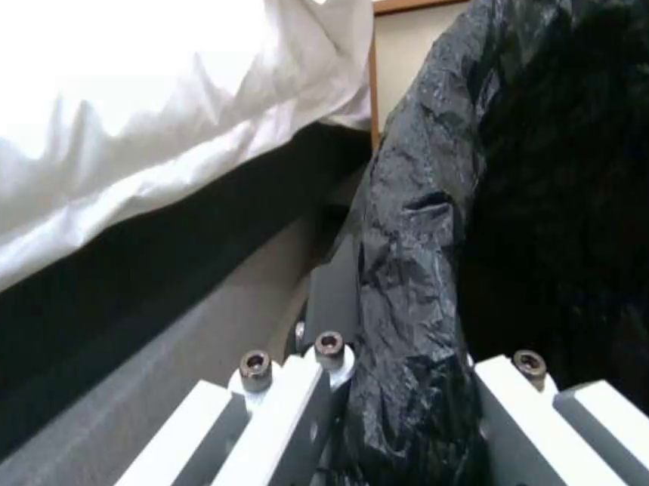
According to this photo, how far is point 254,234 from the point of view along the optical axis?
53.8cm

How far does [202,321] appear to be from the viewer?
46.9 centimetres

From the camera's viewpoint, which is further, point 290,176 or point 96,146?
point 290,176

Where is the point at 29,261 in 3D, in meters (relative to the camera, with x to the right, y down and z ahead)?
(-0.205, 0.010, 0.262)

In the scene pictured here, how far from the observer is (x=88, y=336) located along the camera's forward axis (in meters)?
0.335

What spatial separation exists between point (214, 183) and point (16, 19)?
0.704 feet

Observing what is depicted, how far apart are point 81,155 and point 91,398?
0.569 ft

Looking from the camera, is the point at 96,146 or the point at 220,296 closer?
the point at 96,146

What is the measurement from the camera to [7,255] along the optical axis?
248mm

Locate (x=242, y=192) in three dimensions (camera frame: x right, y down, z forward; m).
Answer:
(-0.107, -0.050, 0.490)

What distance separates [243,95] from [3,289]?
0.818ft

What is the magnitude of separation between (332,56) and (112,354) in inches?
15.96

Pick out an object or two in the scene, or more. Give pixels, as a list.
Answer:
- black bag liner [416, 342]

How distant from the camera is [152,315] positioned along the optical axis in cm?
39.7

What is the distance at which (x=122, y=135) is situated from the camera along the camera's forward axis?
300mm

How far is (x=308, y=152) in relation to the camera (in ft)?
2.030

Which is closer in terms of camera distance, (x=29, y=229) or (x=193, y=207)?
(x=29, y=229)

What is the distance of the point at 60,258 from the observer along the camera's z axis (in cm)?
28.4
